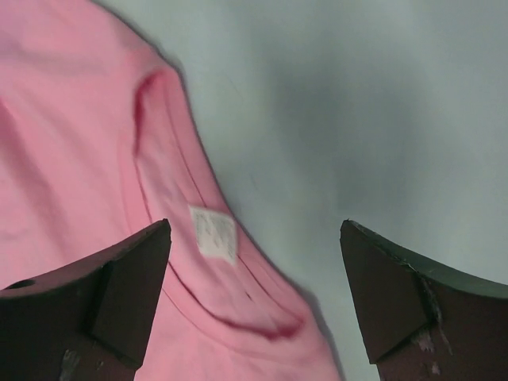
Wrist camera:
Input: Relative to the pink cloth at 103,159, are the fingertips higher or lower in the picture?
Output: Lower
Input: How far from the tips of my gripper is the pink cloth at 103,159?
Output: Approximately 136 mm
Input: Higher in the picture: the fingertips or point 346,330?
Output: The fingertips
